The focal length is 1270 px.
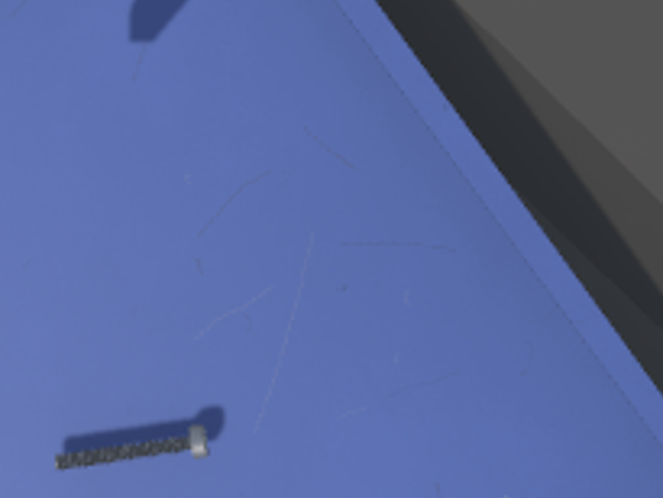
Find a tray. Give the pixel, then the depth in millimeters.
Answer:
(127, 273), 218 millimeters

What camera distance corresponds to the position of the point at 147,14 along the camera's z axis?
20.6 cm

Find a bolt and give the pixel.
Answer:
[137,451]

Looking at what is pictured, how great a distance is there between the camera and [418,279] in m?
0.224

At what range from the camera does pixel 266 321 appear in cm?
22.3

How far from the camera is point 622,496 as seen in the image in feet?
0.783

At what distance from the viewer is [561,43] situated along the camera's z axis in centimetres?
21.8
